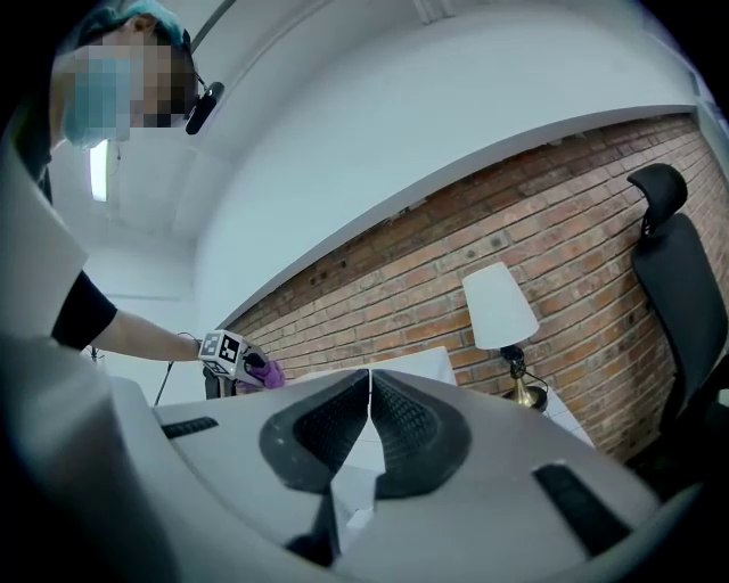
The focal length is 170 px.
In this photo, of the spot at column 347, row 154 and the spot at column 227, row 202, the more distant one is the spot at column 227, row 202.
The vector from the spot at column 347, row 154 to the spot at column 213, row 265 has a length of 162.2 cm.
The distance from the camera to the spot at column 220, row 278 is 117.7 cm.
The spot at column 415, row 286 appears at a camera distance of 56.2 cm.
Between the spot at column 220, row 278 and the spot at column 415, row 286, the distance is 151.4 cm.
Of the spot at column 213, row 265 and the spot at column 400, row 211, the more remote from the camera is the spot at column 213, row 265.
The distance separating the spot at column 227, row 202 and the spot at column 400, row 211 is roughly 167.8 cm.
